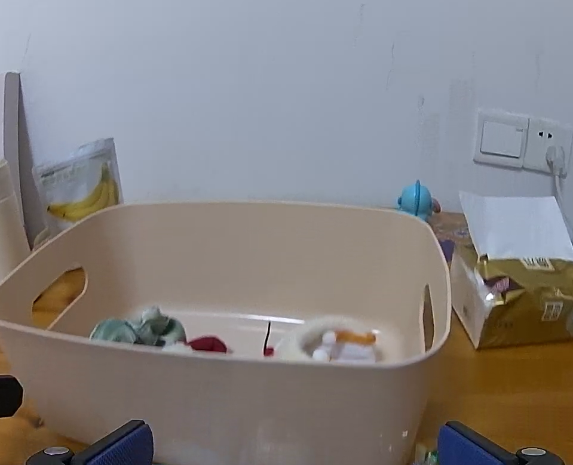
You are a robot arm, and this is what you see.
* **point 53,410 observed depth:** 259 mm
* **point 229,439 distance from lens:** 220 mm
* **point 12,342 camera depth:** 228 mm
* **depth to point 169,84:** 686 mm
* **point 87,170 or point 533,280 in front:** point 533,280
